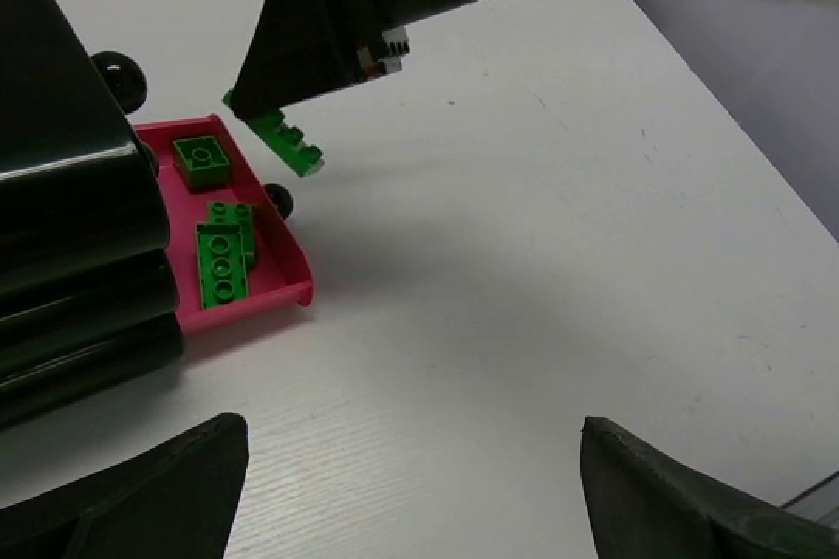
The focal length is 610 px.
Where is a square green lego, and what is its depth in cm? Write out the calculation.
Location: (202, 161)
Endpoints: (197, 136), (206, 188)
Size in the image = √((206 − 197)² + (188 − 136)²) = 53 px
True size ≈ 4.2 cm
Distance from the camera = focal length × true size ÷ size in the image = 610 × 4.2 ÷ 53 = 48.3 cm
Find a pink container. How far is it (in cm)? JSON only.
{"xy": [280, 262], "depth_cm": 45.3}
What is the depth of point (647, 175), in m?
0.657
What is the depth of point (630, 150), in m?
0.669
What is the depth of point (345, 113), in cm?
57.0
